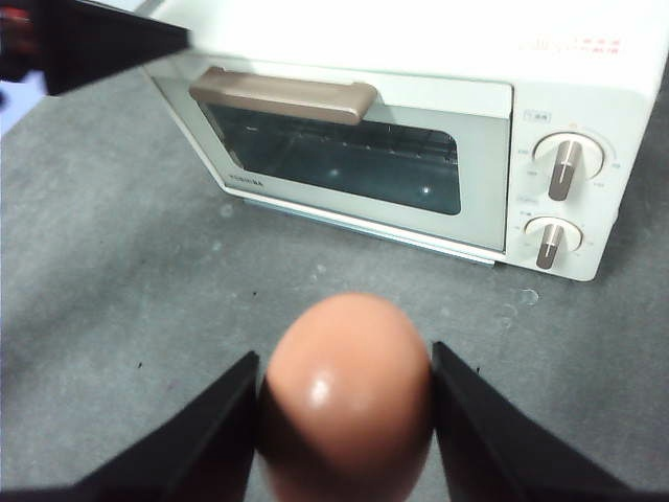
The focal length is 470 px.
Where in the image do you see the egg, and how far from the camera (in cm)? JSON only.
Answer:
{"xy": [347, 392], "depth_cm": 9.7}

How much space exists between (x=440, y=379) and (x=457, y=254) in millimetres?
313

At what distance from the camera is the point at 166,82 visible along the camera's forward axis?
384 mm

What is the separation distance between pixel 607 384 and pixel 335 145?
0.336 meters

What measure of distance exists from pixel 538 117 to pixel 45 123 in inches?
29.06

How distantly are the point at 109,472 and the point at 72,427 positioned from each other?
0.425 metres

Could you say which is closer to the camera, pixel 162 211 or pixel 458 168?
pixel 458 168

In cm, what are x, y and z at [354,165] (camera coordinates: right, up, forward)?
(1.3, 8.7, 49.1)

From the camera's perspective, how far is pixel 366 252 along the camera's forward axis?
452mm

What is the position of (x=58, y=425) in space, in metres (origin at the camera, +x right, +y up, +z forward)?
(-0.256, -0.158, 0.425)

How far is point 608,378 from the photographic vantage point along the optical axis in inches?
13.36

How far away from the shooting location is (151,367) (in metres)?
0.436

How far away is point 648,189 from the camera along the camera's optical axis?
41.6cm

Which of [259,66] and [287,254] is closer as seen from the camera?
[259,66]

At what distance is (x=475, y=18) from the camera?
27.2cm

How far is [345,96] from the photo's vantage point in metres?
0.286

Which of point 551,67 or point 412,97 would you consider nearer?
point 551,67

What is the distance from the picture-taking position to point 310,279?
45.0cm
